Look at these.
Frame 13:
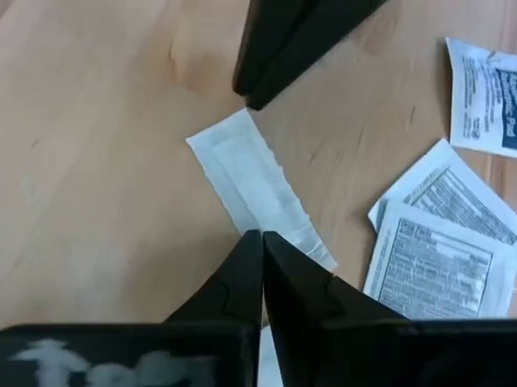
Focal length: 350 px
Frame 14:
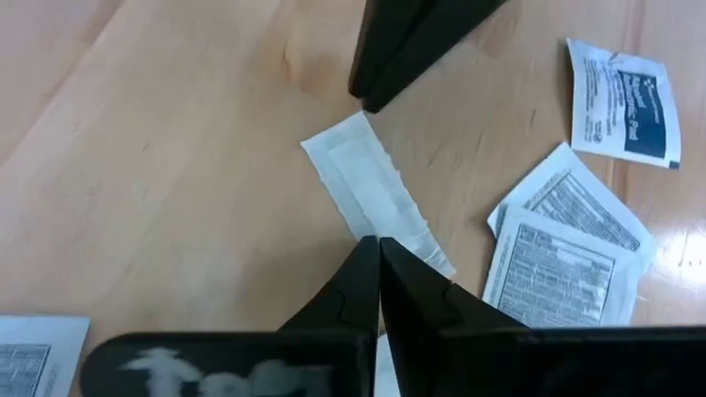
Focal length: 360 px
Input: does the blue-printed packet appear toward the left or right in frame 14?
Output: Right
